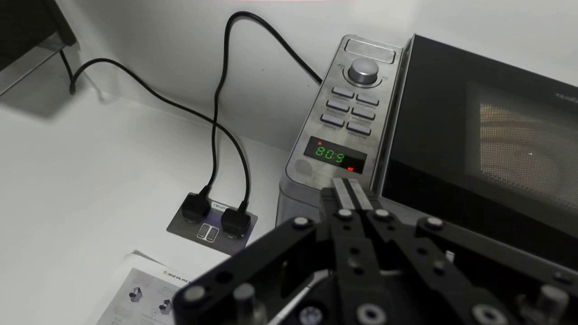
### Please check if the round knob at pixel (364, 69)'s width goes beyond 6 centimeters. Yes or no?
No

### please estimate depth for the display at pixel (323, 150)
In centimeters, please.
29.2

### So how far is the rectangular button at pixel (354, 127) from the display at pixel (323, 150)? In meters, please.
0.042

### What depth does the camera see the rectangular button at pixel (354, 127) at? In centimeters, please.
30.6

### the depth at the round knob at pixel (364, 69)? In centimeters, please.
34.1

